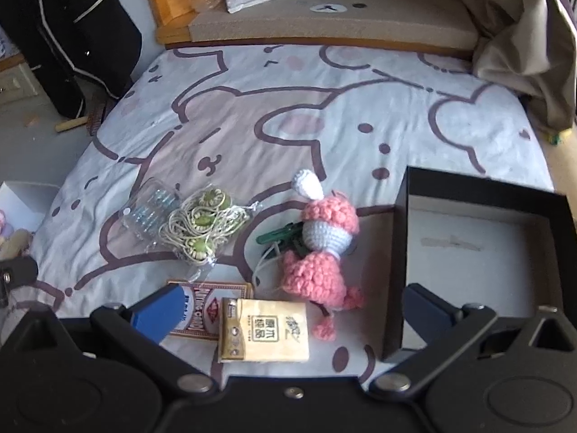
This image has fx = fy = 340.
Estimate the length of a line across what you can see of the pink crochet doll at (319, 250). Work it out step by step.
Physical span ≈ 14.5 cm
Endpoints: (315, 174), (325, 339)
Span in the image = sqrt((325 - 315)^2 + (339 - 174)^2) = 165 px
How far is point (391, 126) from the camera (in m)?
0.416
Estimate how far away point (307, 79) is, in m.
0.482
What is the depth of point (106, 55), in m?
0.560
